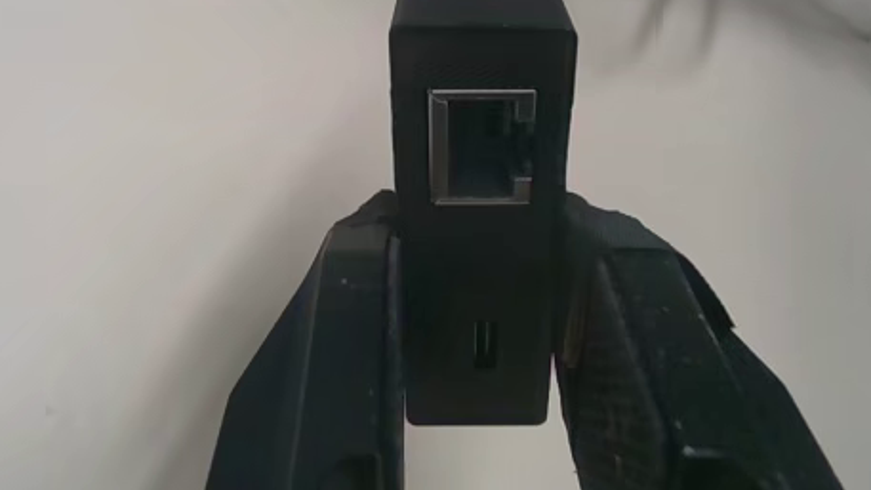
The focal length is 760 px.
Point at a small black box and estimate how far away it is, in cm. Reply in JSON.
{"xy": [481, 29], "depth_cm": 8.0}
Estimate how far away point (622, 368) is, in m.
0.067
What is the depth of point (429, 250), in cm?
8.6
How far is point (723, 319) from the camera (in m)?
0.069
